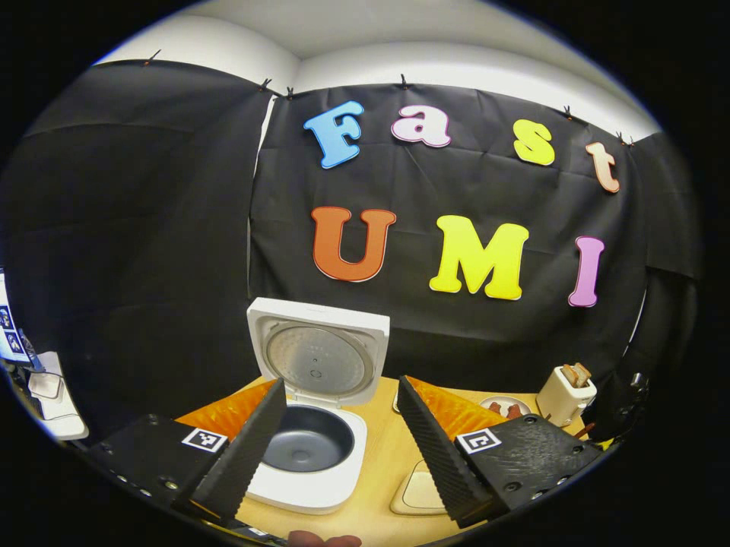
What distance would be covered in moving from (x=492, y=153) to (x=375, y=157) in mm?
437

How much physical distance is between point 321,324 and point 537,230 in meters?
0.815

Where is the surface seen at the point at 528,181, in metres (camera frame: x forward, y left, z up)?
(0.670, -0.596, 0.374)

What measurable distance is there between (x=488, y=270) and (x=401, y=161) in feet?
1.746

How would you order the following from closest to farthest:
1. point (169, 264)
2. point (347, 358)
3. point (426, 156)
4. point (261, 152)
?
point (347, 358)
point (169, 264)
point (426, 156)
point (261, 152)

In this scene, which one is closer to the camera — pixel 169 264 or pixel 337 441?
pixel 337 441

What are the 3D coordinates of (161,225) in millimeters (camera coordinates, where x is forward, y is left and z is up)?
(562, 649, 181)

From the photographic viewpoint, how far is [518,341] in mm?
741

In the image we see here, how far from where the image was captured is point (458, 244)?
30.75 inches

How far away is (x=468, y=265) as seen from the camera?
78.2cm

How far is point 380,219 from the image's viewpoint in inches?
32.46

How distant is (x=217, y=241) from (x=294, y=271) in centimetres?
32.7

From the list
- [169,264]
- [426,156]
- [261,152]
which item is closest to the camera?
[169,264]

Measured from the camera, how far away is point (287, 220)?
2.914 ft

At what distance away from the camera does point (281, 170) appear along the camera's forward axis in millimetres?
863

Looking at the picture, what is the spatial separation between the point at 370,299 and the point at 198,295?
2.086 feet

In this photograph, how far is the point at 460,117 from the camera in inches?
26.96

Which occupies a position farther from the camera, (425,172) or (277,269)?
(277,269)

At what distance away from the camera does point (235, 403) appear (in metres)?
0.096

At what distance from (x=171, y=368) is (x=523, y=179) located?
149.7cm

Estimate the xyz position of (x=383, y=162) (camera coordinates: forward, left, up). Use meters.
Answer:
(0.792, -0.072, 0.452)

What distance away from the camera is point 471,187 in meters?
0.738

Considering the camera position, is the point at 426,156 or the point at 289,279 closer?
the point at 426,156
